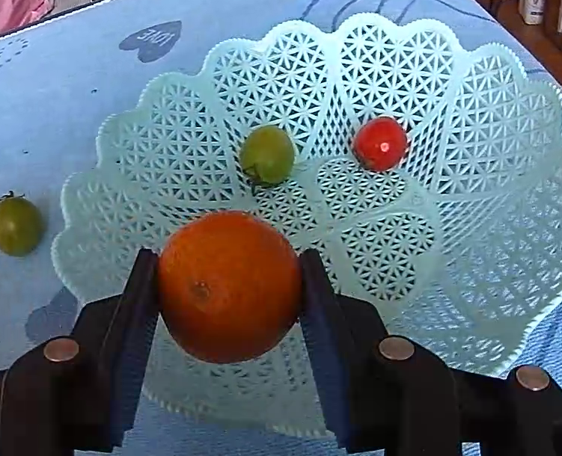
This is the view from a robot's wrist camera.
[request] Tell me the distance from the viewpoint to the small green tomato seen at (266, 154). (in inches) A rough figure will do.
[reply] The small green tomato seen at (266, 154) sits about 9 inches away.
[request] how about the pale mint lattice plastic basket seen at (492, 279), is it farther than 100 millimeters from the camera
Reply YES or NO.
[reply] YES
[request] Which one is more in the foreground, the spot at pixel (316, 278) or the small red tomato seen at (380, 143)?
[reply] the spot at pixel (316, 278)
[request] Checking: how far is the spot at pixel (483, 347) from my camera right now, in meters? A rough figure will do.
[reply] 0.13 meters from the camera.
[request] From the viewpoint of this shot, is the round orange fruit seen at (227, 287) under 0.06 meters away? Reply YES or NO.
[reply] NO
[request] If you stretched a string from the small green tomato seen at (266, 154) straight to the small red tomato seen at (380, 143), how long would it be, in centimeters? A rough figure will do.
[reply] About 6 centimeters, straight-line.
